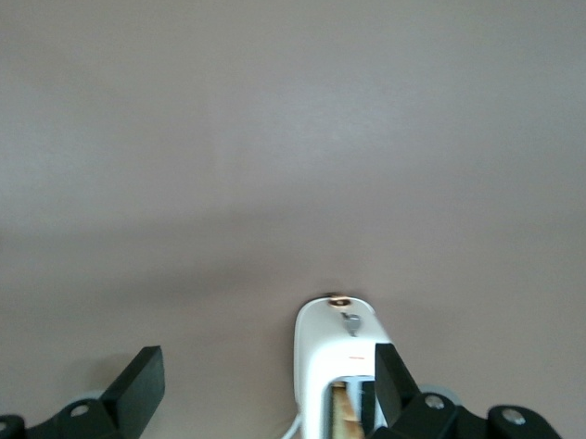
What's the distance to the point at (295, 247) from the camera position? Tell me briefly.
Answer: Approximately 60.8 centimeters.
What's the distance to the point at (70, 31) from the camera position? Tell me briefly.
Answer: Approximately 54.0 centimeters.
What's the distance to the point at (574, 246) from the camera position? Tell me briefly.
Answer: Approximately 61.8 centimeters.
What's the distance to the point at (248, 88) from the camera position? Tell me briefly.
Answer: Approximately 56.1 centimeters.
What's the distance to the point at (220, 306) from the camera position? Tell me briefly.
Answer: Approximately 62.4 centimeters.
What's the distance to the point at (70, 421) from the camera position? Tell me briefly.
Answer: Approximately 10.0 centimeters.
distance camera the point at (25, 384)
Tell me briefly.
Answer: Depth: 64.0 centimeters.
